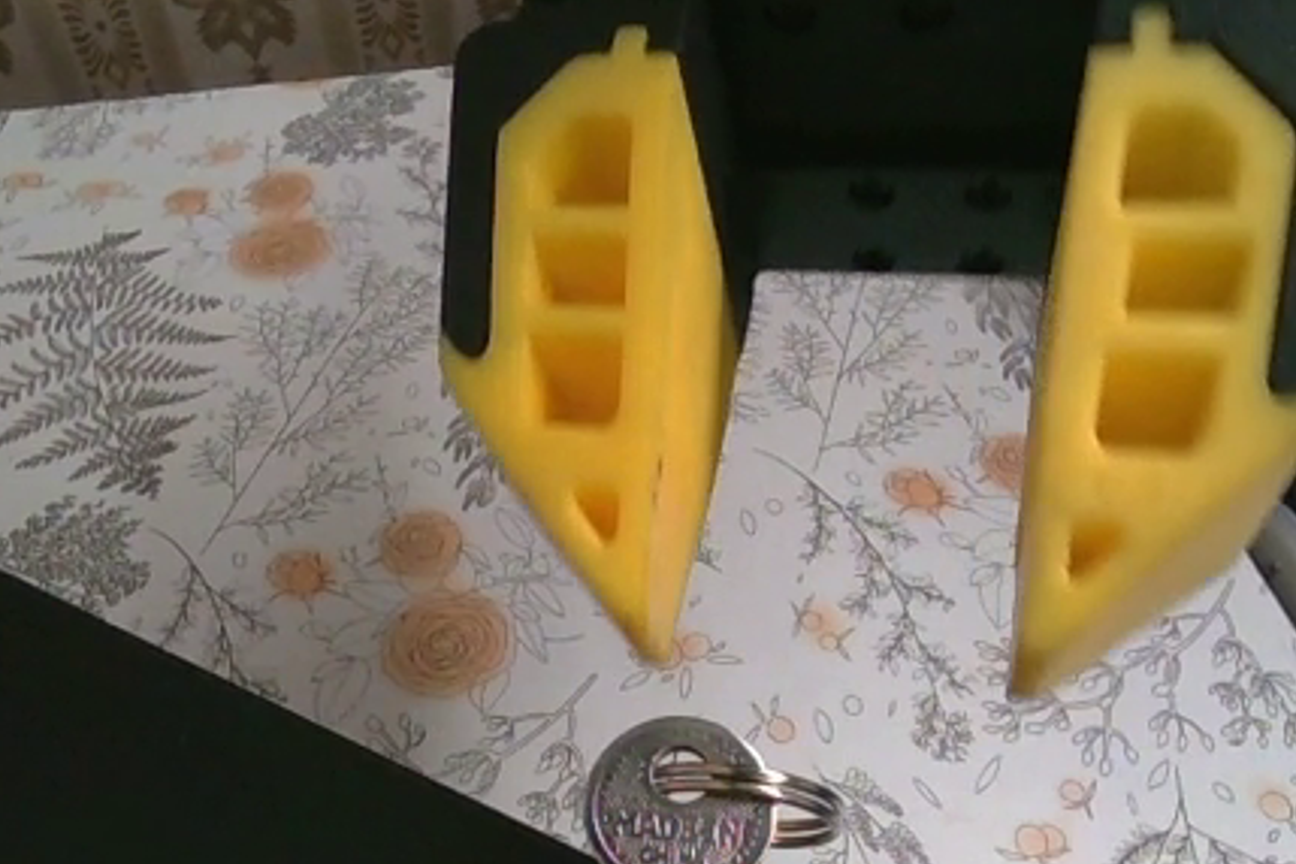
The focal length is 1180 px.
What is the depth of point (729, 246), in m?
0.158
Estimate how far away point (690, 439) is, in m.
0.140
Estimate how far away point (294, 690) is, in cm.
34.6
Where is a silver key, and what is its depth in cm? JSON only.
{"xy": [681, 856], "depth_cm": 9.8}
